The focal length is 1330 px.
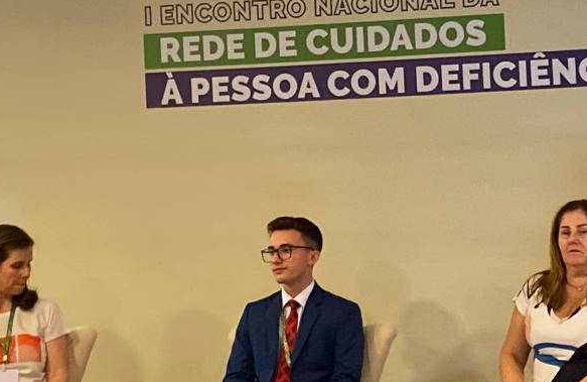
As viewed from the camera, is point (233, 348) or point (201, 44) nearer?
point (233, 348)

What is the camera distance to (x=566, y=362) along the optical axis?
4.49 meters

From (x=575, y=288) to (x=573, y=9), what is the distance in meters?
1.40

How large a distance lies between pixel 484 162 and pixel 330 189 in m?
0.67

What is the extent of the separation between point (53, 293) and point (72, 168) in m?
0.56

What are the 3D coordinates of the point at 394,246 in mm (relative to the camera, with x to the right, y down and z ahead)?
(424, 233, 5590)

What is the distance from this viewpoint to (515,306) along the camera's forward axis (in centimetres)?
481

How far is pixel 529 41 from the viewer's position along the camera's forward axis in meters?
5.47

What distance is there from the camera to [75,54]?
599cm

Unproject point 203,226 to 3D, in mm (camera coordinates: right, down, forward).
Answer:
(-386, 153, 5828)

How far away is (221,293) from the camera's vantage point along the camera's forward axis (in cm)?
579

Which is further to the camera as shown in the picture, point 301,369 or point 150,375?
point 150,375

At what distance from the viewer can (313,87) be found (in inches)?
225

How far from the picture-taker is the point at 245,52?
19.0 ft

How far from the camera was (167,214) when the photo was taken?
231 inches

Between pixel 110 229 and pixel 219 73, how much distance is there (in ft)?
2.74

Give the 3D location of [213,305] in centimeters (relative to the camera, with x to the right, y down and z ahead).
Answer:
(-34, 50, 580)

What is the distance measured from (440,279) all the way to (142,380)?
1.39 meters

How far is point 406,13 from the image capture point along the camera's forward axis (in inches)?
222

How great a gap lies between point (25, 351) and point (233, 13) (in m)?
1.74

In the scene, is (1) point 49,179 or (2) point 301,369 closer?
(2) point 301,369
